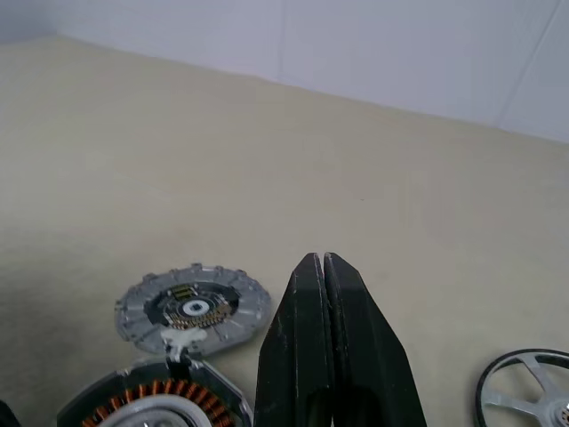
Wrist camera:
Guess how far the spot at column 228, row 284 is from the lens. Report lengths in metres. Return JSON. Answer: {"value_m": 0.216}
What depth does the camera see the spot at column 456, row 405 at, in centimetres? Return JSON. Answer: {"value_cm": 18.1}
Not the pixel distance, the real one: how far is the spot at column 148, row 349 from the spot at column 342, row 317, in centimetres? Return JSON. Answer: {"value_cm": 13.6}
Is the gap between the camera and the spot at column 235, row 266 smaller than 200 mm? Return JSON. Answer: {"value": false}
